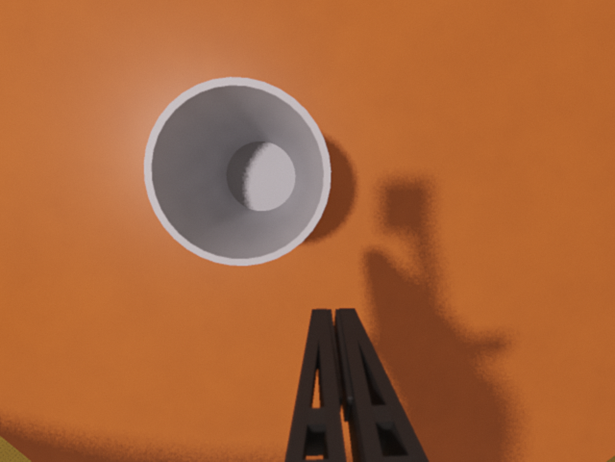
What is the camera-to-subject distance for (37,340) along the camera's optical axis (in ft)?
0.790

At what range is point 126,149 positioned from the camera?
22.0 centimetres

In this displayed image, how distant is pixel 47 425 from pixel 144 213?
19.4cm

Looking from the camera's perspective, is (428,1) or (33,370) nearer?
(428,1)

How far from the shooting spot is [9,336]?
0.785 ft

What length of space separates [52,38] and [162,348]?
229mm

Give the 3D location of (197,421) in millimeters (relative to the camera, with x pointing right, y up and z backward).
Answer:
(-90, -156, -258)

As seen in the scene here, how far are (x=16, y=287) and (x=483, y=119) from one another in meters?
0.365

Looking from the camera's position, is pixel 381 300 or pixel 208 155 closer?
pixel 208 155

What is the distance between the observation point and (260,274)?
240 millimetres

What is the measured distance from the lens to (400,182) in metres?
0.232

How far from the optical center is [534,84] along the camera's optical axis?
225 millimetres

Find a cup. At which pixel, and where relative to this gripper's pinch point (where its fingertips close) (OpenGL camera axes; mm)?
[237,171], offset (-56, 67, -133)

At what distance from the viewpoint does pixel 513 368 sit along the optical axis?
10.33 inches

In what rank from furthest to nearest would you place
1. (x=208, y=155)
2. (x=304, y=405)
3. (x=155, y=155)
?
1. (x=208, y=155)
2. (x=155, y=155)
3. (x=304, y=405)

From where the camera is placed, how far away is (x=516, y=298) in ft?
0.827

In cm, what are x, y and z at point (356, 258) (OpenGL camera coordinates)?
(3.7, -2.1, -24.1)

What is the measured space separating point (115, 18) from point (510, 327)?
368 mm
